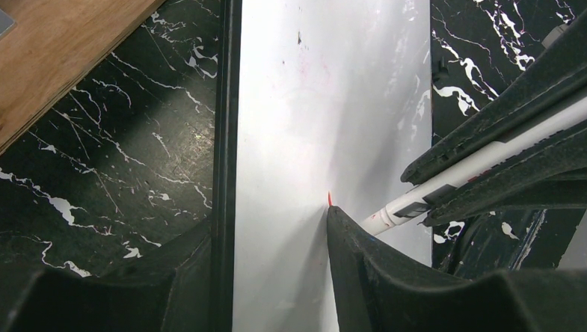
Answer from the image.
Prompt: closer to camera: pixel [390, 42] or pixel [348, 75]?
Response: pixel [348, 75]

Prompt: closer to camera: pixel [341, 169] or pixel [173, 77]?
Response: pixel [341, 169]

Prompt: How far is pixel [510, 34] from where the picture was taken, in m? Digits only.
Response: 0.409

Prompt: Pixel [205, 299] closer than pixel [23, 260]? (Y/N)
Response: Y

